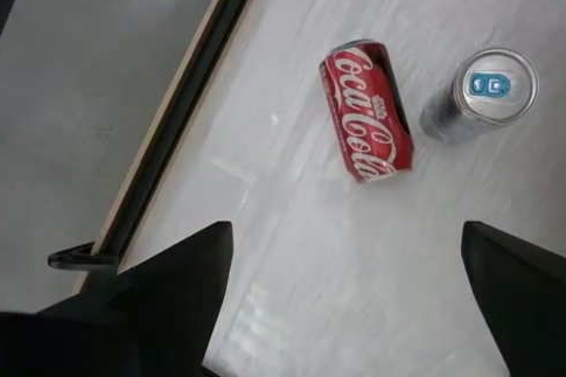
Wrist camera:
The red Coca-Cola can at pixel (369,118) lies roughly twenty-three centimetres from the fingertips.
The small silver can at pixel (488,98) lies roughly eighteen centimetres from the fingertips.
